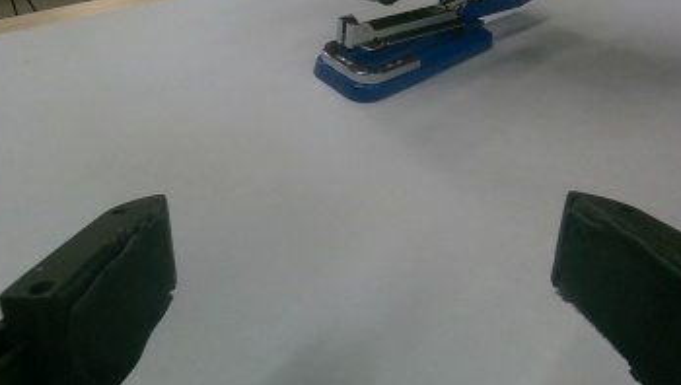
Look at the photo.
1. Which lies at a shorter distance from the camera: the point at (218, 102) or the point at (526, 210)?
the point at (526, 210)
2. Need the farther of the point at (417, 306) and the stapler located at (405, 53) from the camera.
the stapler located at (405, 53)
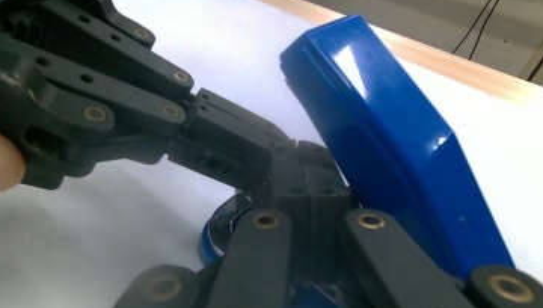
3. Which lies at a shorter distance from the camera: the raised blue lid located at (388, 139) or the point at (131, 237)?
the raised blue lid located at (388, 139)
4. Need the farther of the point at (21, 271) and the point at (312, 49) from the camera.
the point at (21, 271)
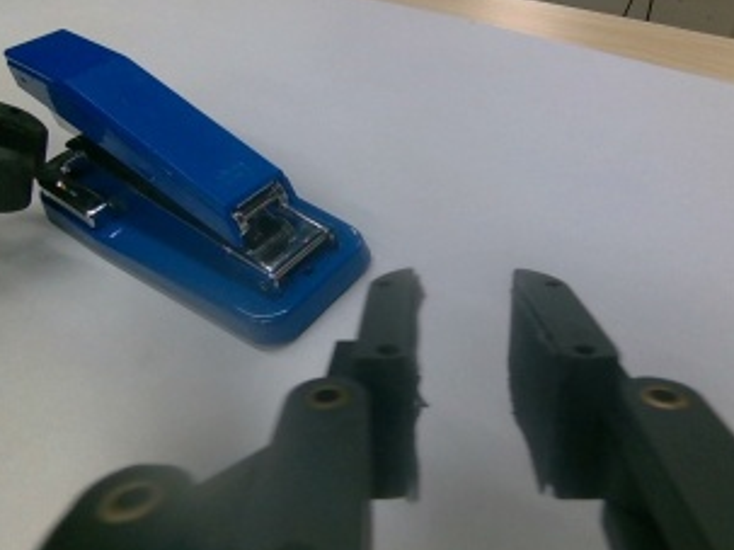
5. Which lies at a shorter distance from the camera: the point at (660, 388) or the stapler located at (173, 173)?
the point at (660, 388)
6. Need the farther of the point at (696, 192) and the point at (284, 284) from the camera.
the point at (696, 192)
